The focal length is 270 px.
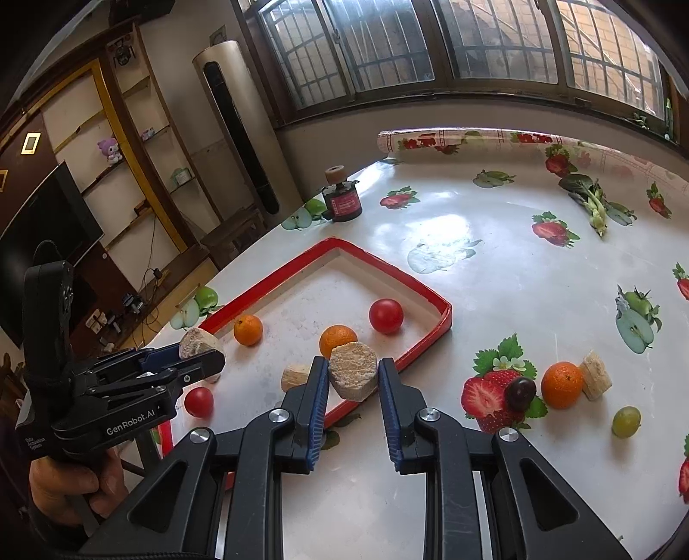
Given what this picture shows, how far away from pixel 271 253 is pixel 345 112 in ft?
4.793

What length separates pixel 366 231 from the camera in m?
0.398

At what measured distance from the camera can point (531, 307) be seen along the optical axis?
0.220 metres

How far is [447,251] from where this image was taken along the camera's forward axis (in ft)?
1.027

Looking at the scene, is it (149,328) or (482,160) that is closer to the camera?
(482,160)

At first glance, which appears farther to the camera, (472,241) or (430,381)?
(472,241)

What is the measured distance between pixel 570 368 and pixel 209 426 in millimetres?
328

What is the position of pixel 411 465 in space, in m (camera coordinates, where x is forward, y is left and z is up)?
(0.064, -0.017, -0.048)

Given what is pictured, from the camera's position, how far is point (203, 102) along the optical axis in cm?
134.0

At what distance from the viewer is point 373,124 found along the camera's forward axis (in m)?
1.347

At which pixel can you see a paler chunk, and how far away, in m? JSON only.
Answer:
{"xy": [353, 374], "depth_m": 0.113}

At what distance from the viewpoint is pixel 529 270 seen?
0.828 feet

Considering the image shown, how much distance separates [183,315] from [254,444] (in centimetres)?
38.0

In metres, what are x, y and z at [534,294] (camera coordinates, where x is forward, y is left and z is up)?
(0.229, -0.190, 0.002)

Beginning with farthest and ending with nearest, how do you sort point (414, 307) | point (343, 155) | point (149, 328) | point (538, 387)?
point (343, 155) → point (149, 328) → point (414, 307) → point (538, 387)

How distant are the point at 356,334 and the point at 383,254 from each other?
0.131 metres

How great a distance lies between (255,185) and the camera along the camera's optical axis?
1793mm

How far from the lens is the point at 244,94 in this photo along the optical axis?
1.339m
